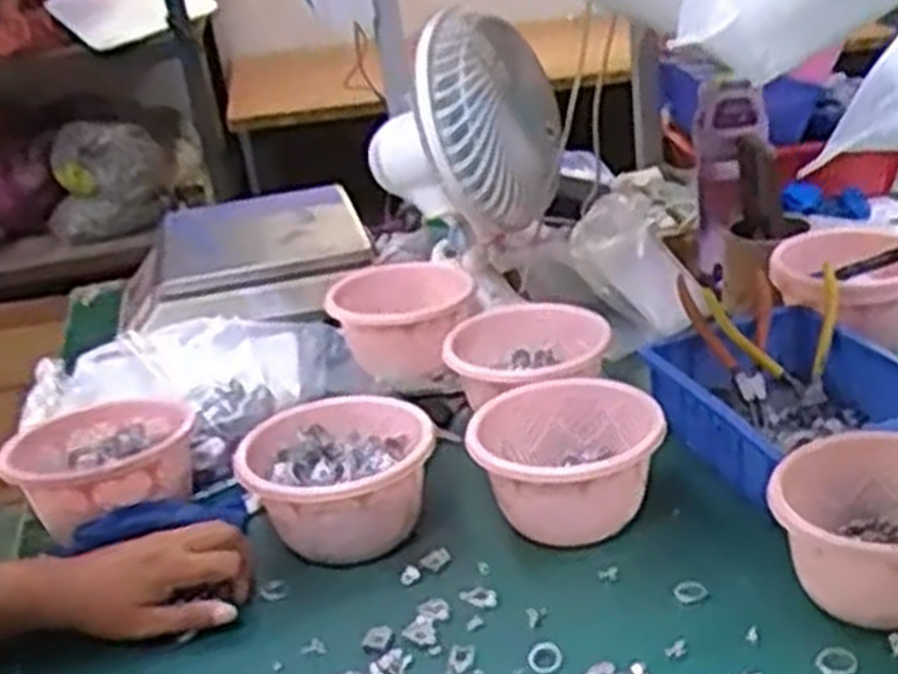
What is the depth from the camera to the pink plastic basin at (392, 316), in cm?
112.7
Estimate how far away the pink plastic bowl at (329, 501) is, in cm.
88.4
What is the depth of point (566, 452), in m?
0.84
